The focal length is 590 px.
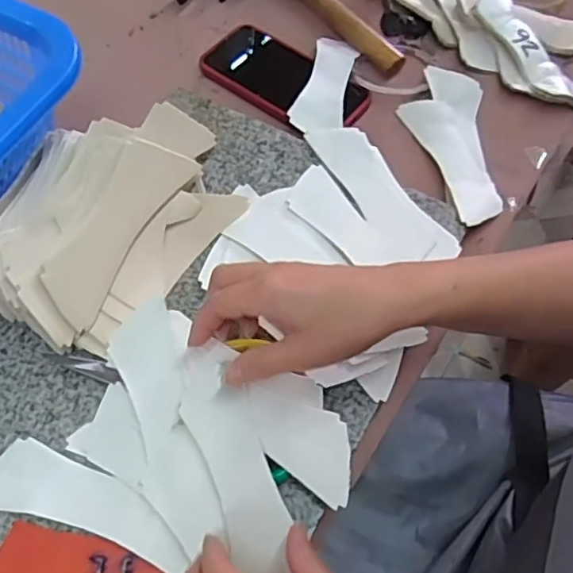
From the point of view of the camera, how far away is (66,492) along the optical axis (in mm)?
388

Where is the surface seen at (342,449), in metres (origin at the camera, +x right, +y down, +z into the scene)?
(0.037, 0.109, 0.397)

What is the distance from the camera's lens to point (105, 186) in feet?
1.468

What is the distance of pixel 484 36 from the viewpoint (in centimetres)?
59.5

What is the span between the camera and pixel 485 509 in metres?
0.480

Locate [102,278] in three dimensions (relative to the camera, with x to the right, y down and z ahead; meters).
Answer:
(-0.136, -0.006, 0.438)

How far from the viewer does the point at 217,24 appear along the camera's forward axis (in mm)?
632

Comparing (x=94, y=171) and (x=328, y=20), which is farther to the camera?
(x=328, y=20)

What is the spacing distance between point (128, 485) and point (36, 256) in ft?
0.555

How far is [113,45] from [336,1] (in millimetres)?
239

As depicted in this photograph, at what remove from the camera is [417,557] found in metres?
0.525

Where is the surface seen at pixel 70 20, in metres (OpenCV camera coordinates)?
(-0.223, -0.274, 0.611)

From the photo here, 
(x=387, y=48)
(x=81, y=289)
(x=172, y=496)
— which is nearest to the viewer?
(x=172, y=496)

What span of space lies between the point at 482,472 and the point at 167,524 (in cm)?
28.9

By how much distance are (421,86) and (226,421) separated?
38.0 cm

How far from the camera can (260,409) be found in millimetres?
402

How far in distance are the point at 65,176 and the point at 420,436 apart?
37.9 centimetres

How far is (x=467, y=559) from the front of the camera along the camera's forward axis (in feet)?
1.520

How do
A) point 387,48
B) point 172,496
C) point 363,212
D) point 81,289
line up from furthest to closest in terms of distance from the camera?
point 387,48, point 363,212, point 81,289, point 172,496

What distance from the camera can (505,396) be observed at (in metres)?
0.562

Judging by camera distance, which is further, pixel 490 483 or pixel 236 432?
pixel 490 483

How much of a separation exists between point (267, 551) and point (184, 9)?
550 mm

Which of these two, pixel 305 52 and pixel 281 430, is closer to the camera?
pixel 281 430
